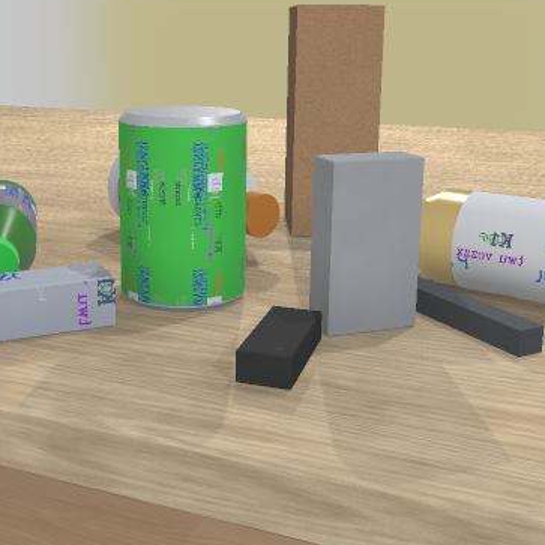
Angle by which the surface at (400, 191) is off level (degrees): 90
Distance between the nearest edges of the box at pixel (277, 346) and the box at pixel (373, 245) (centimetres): 0.6
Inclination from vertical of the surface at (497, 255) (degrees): 1
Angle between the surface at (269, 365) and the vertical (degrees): 0
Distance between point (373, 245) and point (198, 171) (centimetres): 10.0
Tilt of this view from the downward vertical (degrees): 73
